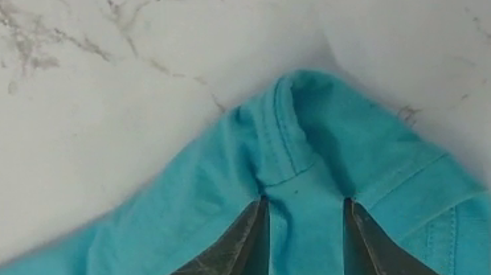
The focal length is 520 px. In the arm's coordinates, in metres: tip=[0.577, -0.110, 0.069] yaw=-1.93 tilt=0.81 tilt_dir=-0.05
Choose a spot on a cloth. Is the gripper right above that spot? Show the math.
Cloth: at (309, 144)
Spot straight below the gripper: (337, 190)
Offset right in the picture ≈ -0.008 m
Offset up in the picture ≈ 0.016 m
Picture right, in the arm's axes = (cos(yaw), sin(yaw)) = (cos(-1.93), sin(-1.93)) = (-0.352, -0.936)
Picture up, in the arm's axes = (-sin(yaw), cos(yaw)) = (0.936, -0.352)
Move = offset right × picture right + offset up × picture up = -0.008 × (-0.352, -0.936) + 0.016 × (0.936, -0.352) = (0.018, 0.002) m
New position = tip + move = (0.577, -0.110) + (0.018, 0.002) = (0.595, -0.108) m
Distance to move = √(0.018² + 0.002²) = 0.018 m
Lined up (within 0.02 m)? 0.018 < 0.02, so yes
